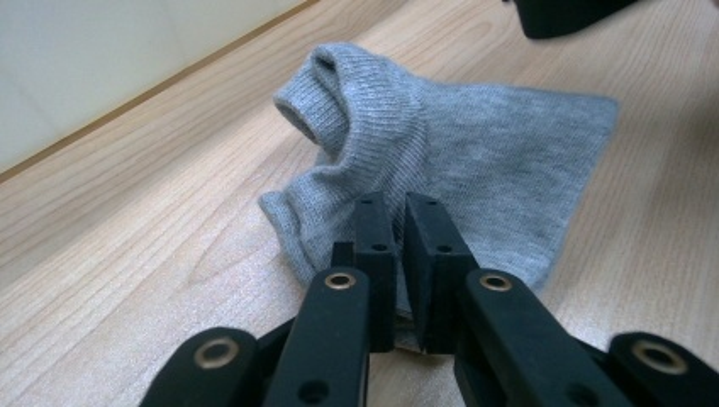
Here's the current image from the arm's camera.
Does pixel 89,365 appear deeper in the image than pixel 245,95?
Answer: No.
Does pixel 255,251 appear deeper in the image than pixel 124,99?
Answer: No.
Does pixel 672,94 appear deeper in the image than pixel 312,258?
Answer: Yes.
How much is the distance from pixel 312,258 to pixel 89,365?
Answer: 6.6cm.
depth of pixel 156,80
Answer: 15.5cm.
